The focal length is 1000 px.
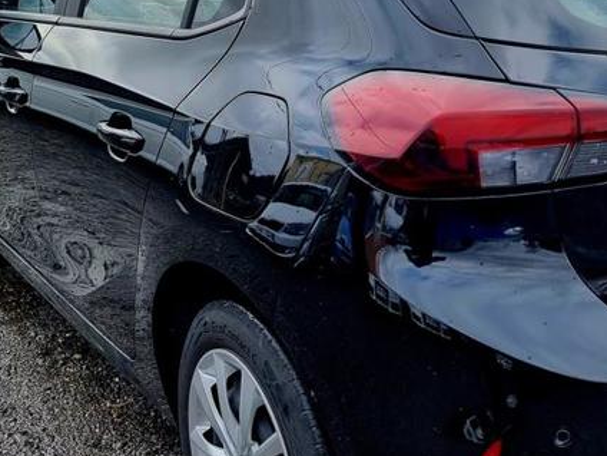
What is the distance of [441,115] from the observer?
1.59 m

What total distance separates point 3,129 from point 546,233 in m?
2.35

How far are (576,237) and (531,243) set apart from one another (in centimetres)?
8

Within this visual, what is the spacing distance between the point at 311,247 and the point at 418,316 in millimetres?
257

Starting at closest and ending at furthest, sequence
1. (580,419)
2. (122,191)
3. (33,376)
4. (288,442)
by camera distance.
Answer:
1. (580,419)
2. (288,442)
3. (122,191)
4. (33,376)

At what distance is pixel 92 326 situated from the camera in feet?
9.72

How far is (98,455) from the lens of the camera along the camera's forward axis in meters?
3.07

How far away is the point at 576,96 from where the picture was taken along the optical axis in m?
1.58

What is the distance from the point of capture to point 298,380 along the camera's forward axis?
6.06 ft

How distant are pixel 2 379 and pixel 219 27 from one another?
191 centimetres

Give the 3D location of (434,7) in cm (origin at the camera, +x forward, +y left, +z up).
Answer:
(173, -23, 38)

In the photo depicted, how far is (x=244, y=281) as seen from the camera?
195 cm

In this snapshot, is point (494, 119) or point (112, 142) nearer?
point (494, 119)

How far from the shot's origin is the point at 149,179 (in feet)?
7.63

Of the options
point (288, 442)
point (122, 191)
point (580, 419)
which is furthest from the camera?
point (122, 191)

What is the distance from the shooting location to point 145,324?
8.22ft

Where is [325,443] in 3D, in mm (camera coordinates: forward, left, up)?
(1825, -43, -389)

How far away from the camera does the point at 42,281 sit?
3.42 m

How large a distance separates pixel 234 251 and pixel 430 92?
55 cm

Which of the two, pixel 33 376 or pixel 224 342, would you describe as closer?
pixel 224 342

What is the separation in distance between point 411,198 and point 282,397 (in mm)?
498

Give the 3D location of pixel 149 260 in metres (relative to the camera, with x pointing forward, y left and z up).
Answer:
(2.39, 0.35, -0.07)

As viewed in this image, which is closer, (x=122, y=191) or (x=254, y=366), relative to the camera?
(x=254, y=366)
